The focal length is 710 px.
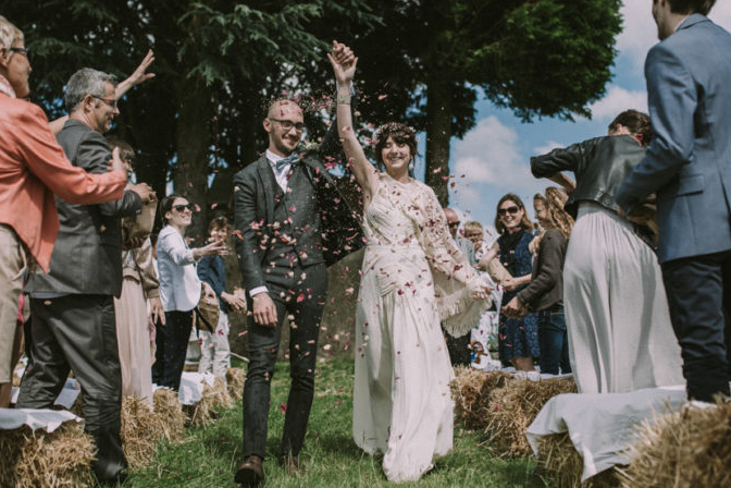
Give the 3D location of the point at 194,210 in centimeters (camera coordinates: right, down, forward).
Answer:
(-312, -61, 1303)

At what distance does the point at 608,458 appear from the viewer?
11.1 ft

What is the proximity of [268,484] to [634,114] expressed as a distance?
3.44 m

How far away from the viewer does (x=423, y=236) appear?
211 inches

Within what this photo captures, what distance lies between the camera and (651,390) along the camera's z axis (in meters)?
3.67

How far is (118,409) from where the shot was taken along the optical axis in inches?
174

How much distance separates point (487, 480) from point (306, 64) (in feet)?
45.7

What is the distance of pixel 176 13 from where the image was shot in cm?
1497

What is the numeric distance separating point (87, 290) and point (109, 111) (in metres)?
1.24

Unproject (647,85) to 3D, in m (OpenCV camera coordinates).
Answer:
(1.37, -0.77, 3.45)

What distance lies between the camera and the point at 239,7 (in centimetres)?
1294

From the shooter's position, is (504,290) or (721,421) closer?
(721,421)

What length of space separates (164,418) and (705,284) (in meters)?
4.50

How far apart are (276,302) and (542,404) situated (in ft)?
6.68

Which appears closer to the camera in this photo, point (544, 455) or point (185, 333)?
point (544, 455)

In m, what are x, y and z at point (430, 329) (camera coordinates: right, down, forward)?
(0.46, 0.60, 5.03)

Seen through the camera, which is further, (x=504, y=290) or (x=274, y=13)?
(x=274, y=13)

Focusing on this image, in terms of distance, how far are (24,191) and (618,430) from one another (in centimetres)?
308

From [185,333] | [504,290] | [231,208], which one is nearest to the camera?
[185,333]

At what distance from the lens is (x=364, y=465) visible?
4.79 meters

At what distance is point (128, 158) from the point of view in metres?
5.31

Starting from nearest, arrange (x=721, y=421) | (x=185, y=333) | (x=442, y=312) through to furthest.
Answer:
(x=721, y=421)
(x=442, y=312)
(x=185, y=333)

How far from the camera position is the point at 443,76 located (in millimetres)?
19202
